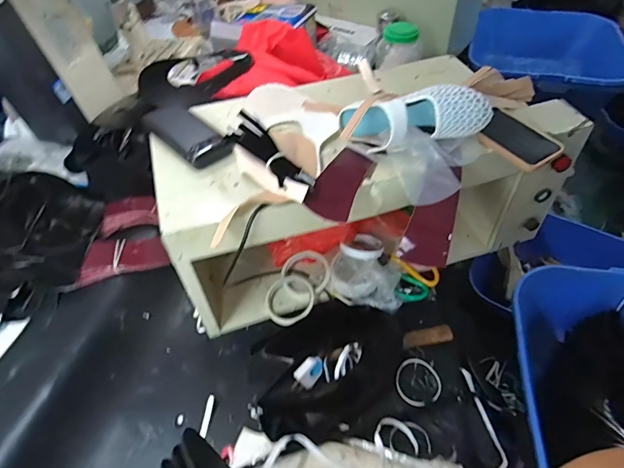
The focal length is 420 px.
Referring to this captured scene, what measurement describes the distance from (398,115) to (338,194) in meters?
0.15

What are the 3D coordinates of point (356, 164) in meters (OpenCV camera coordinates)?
(0.071, -0.110, 0.659)

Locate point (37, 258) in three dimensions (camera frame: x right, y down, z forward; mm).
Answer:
(-477, 42, 735)

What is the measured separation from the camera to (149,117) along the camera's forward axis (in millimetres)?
683

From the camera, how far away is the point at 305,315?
2.462 feet

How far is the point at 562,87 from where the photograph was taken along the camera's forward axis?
1272 mm

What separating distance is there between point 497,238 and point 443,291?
1.915 ft

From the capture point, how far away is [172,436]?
648mm

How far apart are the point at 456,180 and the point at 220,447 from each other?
0.52 metres

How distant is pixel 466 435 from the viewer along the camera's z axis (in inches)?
24.81

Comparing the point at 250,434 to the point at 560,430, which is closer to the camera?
the point at 250,434

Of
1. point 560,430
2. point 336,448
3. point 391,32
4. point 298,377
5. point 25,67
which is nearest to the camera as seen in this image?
point 336,448

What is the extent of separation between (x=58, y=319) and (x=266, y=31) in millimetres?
738

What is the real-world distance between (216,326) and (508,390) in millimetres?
1020

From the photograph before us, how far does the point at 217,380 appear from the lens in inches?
27.55

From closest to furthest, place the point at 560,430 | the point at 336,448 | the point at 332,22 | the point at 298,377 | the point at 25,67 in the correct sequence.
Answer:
the point at 336,448
the point at 298,377
the point at 560,430
the point at 25,67
the point at 332,22

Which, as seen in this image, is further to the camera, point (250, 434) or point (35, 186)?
point (35, 186)

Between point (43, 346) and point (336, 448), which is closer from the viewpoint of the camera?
point (336, 448)

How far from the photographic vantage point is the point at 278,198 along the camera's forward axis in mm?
574

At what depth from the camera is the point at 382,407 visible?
640mm

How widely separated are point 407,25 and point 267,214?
81.1 cm

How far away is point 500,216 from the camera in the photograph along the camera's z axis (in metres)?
0.80

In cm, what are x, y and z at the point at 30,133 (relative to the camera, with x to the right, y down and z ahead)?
(-68.6, -24.4, 103.0)
